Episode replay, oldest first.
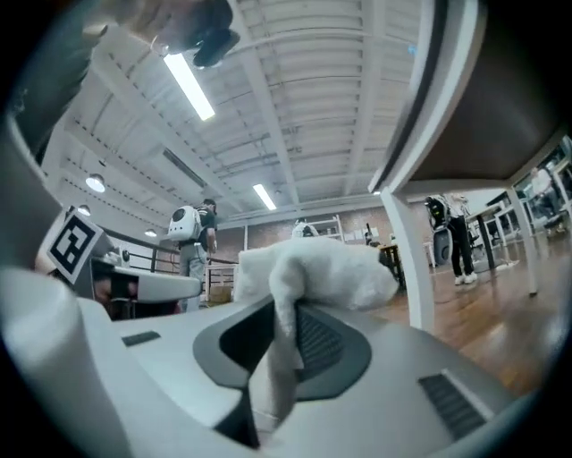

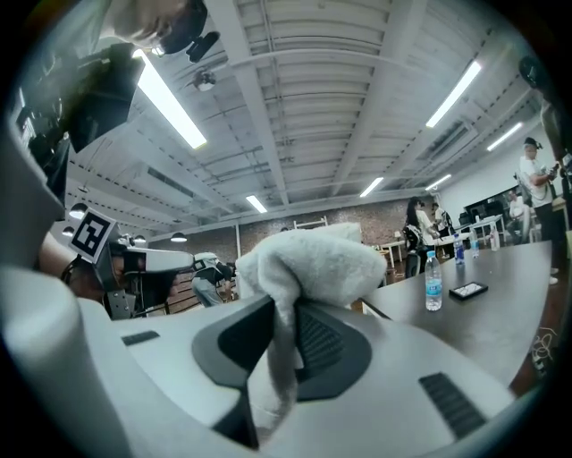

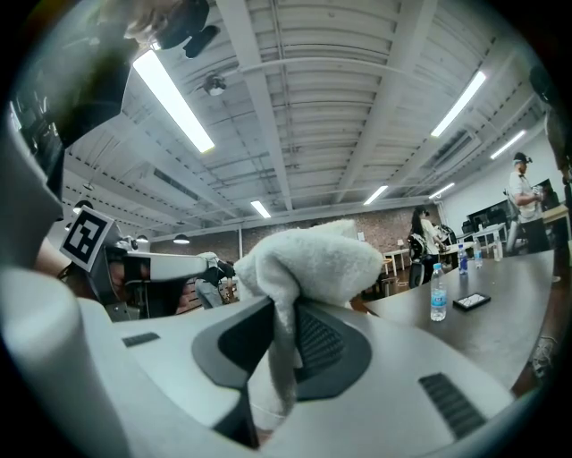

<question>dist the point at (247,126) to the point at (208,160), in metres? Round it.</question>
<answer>1.1</answer>
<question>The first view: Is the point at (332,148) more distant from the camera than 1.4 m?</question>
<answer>Yes</answer>
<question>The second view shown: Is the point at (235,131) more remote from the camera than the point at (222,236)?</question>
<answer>No</answer>
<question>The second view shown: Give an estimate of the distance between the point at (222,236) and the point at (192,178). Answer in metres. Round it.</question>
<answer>2.8</answer>
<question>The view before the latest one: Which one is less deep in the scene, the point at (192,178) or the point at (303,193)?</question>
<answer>point at (192,178)</answer>
